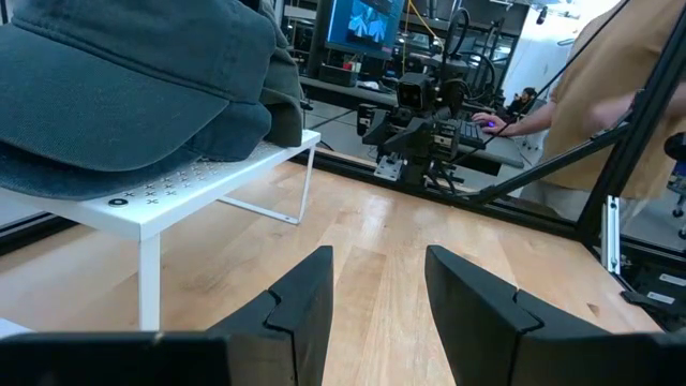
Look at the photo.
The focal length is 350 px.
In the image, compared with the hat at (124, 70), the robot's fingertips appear lower.
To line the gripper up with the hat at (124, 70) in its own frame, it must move 5.6 centimetres up.
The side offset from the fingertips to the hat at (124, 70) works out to 13.9 centimetres to the left.
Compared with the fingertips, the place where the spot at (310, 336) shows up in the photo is lower.
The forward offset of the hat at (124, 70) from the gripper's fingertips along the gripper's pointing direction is 11.6 centimetres.
